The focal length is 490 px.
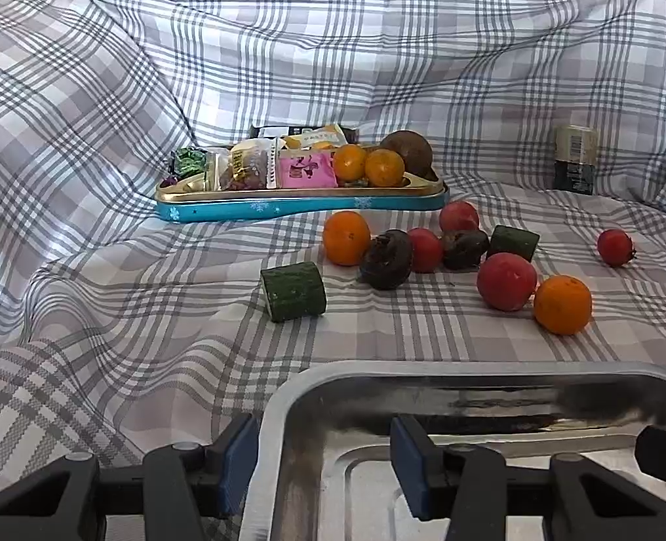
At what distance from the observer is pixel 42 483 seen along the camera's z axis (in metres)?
0.07

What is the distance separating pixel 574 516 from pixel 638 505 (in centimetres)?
1.5

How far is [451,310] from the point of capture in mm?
327

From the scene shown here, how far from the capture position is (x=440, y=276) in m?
0.37

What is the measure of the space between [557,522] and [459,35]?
1.983 feet

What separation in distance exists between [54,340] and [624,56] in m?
0.68

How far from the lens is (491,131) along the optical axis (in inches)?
24.26

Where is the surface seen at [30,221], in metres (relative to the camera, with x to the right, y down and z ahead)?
(-0.274, -0.050, 0.382)

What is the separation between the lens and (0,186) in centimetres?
35.1

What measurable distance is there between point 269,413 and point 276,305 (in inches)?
3.54

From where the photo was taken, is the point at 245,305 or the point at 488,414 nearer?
the point at 488,414

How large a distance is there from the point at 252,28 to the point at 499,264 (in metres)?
0.45

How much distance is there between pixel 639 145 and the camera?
1.814 ft

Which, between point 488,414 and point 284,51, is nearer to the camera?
point 488,414

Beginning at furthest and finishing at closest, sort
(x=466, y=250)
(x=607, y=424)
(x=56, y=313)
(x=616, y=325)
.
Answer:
(x=466, y=250) > (x=616, y=325) > (x=607, y=424) > (x=56, y=313)

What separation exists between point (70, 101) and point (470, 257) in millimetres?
430

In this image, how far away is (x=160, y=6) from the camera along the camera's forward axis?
0.55 meters

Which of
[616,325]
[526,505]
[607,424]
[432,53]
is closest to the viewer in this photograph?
[526,505]

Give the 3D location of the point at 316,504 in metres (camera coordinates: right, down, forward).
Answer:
(-0.007, 0.105, 0.201)

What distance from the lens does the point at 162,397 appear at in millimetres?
221

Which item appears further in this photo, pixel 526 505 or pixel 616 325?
pixel 616 325

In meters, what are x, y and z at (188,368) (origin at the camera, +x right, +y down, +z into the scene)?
(-0.075, 0.050, 0.240)

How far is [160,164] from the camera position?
1.871 ft
